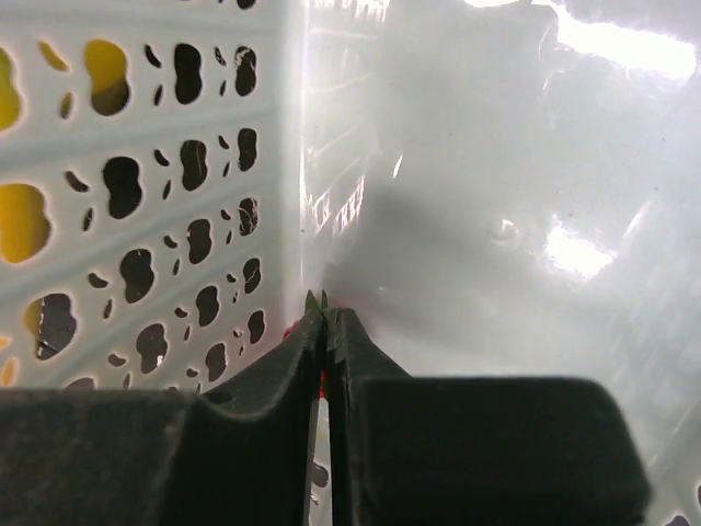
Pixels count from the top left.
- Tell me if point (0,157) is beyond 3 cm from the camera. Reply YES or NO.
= YES
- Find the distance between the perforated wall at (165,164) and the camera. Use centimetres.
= 9.6
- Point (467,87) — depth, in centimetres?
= 12.3
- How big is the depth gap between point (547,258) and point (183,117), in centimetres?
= 3.9
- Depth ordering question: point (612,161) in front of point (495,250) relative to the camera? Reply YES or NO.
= YES
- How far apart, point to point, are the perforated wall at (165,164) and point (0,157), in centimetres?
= 3.5
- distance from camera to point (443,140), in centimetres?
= 13.1
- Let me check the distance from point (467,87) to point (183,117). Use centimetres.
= 7.8
